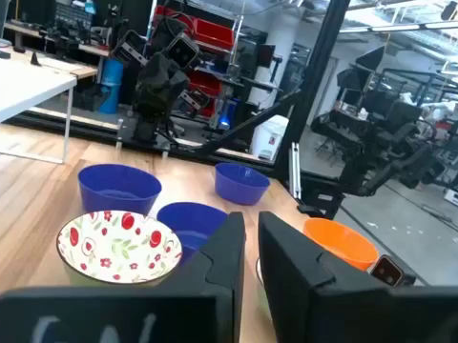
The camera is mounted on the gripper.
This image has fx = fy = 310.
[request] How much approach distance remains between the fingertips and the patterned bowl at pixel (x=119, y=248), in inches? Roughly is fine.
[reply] Approx. 8 inches.
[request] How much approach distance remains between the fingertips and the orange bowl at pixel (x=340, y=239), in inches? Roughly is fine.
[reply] Approx. 12 inches.
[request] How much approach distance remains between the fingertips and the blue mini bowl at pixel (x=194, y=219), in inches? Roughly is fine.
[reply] Approx. 12 inches.
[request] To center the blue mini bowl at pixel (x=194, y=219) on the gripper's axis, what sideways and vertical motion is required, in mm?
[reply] Left 56 millimeters; down 161 millimeters.
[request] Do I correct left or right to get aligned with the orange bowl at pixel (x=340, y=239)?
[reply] Right.
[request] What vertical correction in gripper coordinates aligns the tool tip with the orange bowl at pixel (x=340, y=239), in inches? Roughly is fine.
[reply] Down 8 inches.
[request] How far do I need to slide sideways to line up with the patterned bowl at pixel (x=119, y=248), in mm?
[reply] Left 132 millimeters.
